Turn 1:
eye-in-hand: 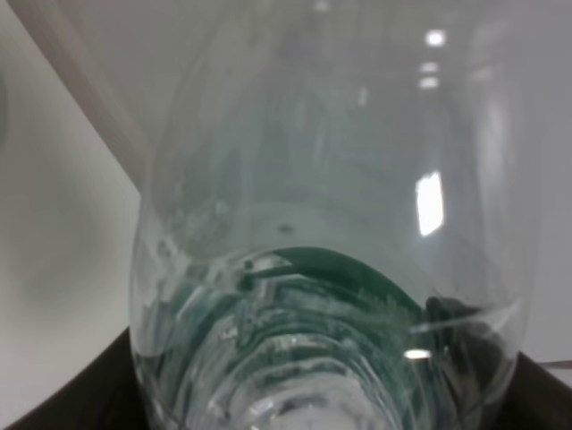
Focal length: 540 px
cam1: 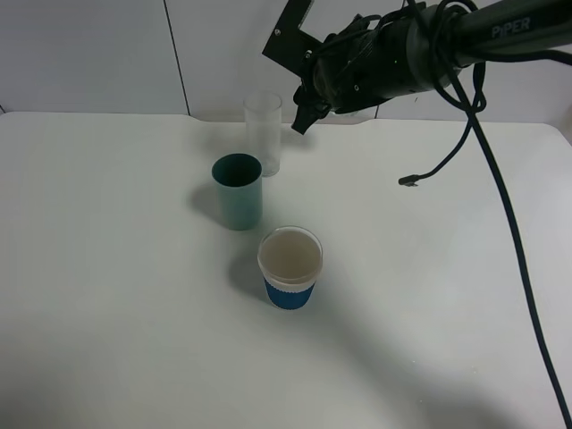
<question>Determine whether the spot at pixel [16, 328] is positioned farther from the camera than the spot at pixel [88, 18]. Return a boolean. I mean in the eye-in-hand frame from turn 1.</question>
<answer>false</answer>
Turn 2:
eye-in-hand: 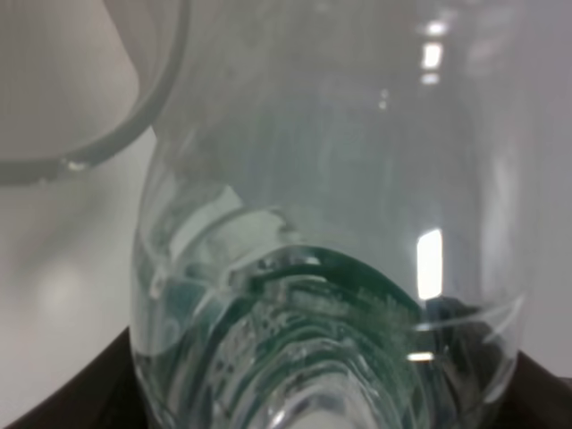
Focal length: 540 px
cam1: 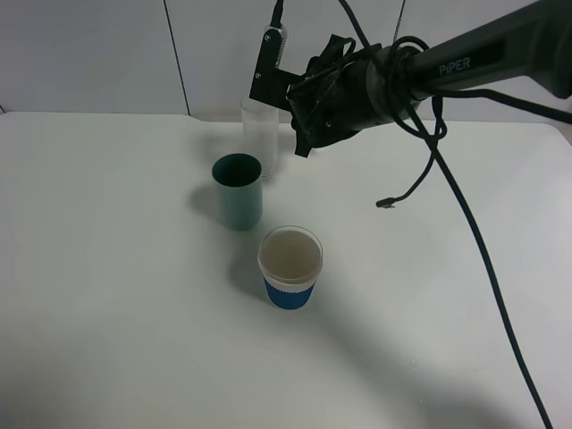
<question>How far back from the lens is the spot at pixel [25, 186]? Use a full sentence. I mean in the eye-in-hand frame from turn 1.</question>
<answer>The estimated depth of the spot at pixel [25, 186] from the camera is 22.5 cm.</answer>
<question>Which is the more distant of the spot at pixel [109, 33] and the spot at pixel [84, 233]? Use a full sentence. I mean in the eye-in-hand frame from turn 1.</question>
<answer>For the spot at pixel [109, 33] versus the spot at pixel [84, 233], the deeper object is the spot at pixel [109, 33].</answer>
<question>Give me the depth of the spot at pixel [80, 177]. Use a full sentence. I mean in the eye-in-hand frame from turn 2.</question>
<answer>The camera sees the spot at pixel [80, 177] at a depth of 20.6 cm.</answer>
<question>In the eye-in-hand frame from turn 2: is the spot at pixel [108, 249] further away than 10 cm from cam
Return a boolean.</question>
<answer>true</answer>
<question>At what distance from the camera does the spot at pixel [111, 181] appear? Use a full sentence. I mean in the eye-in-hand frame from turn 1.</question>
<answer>Looking through the camera, the spot at pixel [111, 181] is about 25.9 cm away.</answer>
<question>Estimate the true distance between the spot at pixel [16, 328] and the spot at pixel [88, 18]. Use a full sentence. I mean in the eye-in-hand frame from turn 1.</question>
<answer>The vector from the spot at pixel [16, 328] to the spot at pixel [88, 18] has a length of 15.6 cm.</answer>
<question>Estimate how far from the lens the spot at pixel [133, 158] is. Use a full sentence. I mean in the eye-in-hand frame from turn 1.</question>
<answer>The image puts the spot at pixel [133, 158] at a depth of 27.4 cm.</answer>
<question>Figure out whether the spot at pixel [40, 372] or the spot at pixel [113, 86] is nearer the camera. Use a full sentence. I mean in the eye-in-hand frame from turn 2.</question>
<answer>The spot at pixel [113, 86] and the spot at pixel [40, 372] differ in depth, and the closer of them is the spot at pixel [40, 372].</answer>
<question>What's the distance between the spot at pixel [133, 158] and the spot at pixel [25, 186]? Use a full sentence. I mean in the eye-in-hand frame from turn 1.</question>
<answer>The estimated distance from the spot at pixel [25, 186] to the spot at pixel [133, 158] is 6.0 cm.</answer>
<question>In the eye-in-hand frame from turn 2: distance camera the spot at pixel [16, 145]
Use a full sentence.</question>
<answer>The spot at pixel [16, 145] is at a depth of 18.5 cm.</answer>
